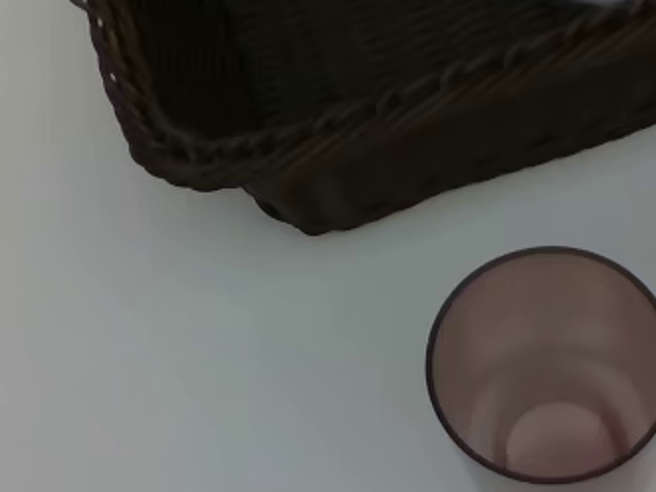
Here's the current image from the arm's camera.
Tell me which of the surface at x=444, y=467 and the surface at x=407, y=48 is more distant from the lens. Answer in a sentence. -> Seen from the camera, of the surface at x=444, y=467 and the surface at x=407, y=48 the further one is the surface at x=407, y=48.
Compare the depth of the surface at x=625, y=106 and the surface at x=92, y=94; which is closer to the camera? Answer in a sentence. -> Weighing the surface at x=625, y=106 against the surface at x=92, y=94 for camera distance, the nearer is the surface at x=625, y=106.
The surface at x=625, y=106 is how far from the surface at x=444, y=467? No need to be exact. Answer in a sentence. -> Measured in 3D, the distance from the surface at x=444, y=467 to the surface at x=625, y=106 is 146 millimetres.
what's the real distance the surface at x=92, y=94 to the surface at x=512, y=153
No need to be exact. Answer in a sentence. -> The estimated distance from the surface at x=512, y=153 to the surface at x=92, y=94 is 182 millimetres.
